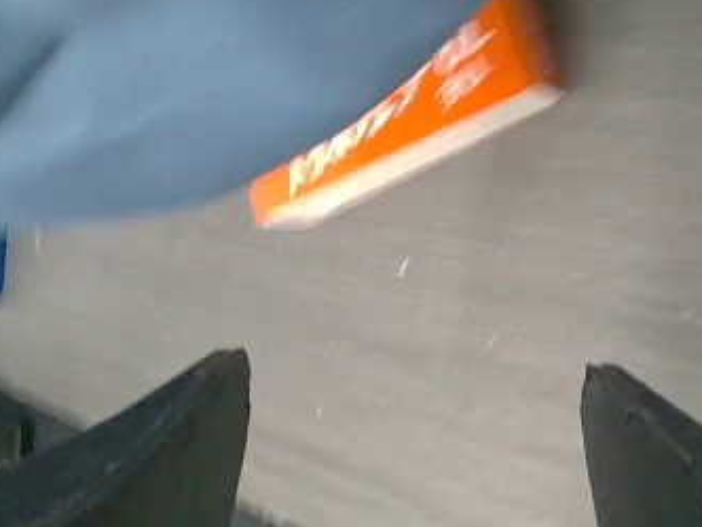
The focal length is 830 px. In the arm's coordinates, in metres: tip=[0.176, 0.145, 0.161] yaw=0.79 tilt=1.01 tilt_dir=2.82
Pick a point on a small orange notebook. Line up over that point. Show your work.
Small orange notebook: pixel (493, 77)
Spot straight below the gripper: (680, 325)
Offset right in the picture: about -0.055 m
Offset up in the picture: about 0.083 m
Picture right, in the arm's axes = (cos(yaw), sin(yaw)) = (cos(0.79), sin(0.79)) = (0.704, 0.710)
Picture up, in the arm's axes = (-sin(yaw), cos(yaw)) = (-0.710, 0.704)
Move = offset right * picture right + offset up * picture up = -0.055 * (0.704, 0.710) + 0.083 * (-0.710, 0.704) = (-0.098, 0.019) m
Target = tip + move = (0.176, 0.145) + (-0.098, 0.019) = (0.078, 0.164) m
Length of the move = sqrt((-0.098)^2 + 0.019^2) = 0.100 m
Lined up already (within 0.02 m)? 0.100 >= 0.02, so no
